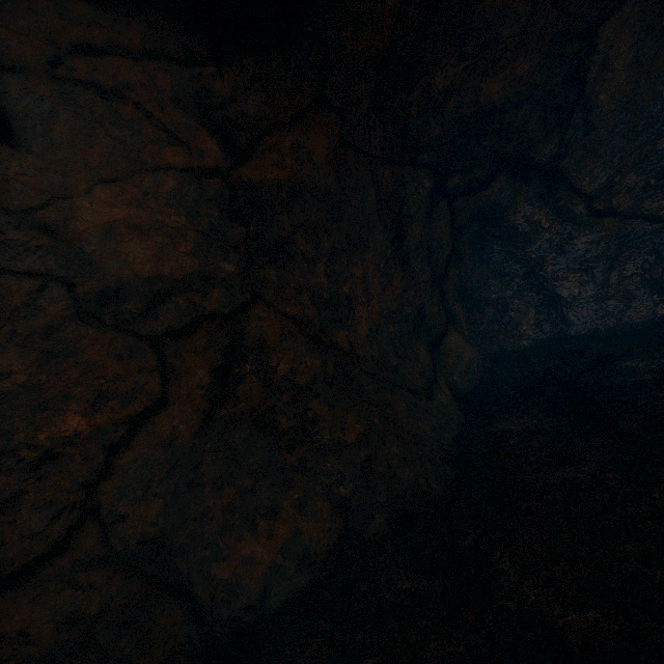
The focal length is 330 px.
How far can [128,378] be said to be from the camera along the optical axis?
2572 millimetres

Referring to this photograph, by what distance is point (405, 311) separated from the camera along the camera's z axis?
5641 millimetres

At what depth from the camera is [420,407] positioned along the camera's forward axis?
14.9ft

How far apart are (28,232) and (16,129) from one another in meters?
0.75

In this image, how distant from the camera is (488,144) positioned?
17.2ft

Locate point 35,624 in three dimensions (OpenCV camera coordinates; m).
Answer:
(-1.68, 1.66, 1.89)

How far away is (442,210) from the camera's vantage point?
6090 millimetres

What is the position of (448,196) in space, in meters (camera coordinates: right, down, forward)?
(2.10, -2.44, 5.98)

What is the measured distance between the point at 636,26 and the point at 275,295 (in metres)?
5.74

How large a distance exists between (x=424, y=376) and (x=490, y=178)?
3736 millimetres

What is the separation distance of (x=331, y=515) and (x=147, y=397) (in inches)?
76.7

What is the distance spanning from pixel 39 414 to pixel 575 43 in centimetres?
701

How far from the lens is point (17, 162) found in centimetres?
246

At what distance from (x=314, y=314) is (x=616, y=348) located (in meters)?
4.59

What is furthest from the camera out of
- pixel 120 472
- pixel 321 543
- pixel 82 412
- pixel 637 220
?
pixel 637 220

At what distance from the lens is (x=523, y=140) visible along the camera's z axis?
510 centimetres

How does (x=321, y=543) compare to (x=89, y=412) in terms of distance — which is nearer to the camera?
(x=89, y=412)

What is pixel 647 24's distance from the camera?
167 inches

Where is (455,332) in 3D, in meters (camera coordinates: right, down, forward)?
(2.36, 0.01, 6.32)

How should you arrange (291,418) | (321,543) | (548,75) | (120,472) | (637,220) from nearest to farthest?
1. (120,472)
2. (321,543)
3. (291,418)
4. (548,75)
5. (637,220)

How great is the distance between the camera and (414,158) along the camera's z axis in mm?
5047

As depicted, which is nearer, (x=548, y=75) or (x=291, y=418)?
(x=291, y=418)

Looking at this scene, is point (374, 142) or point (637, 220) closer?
point (374, 142)
